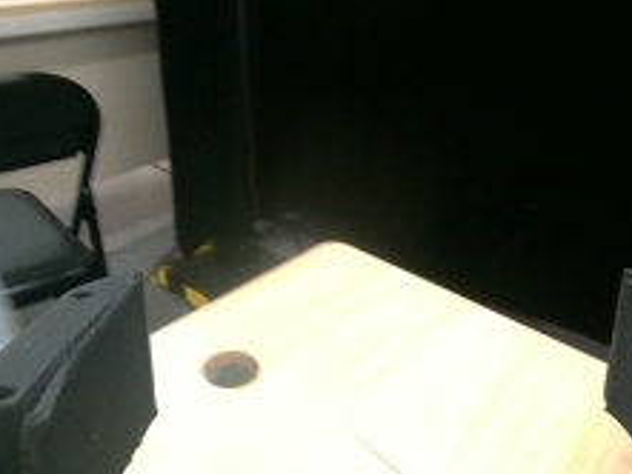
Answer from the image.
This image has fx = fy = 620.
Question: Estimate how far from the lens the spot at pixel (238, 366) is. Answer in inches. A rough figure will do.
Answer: about 21 inches

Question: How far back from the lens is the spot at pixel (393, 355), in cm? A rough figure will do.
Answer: about 56 centimeters

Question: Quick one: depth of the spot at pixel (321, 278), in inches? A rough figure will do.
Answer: about 26 inches

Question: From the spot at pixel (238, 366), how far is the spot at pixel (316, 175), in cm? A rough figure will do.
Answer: about 112 centimeters

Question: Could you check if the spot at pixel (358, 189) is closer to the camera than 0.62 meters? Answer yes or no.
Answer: no

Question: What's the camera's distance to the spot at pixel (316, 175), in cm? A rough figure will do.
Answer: about 162 centimeters

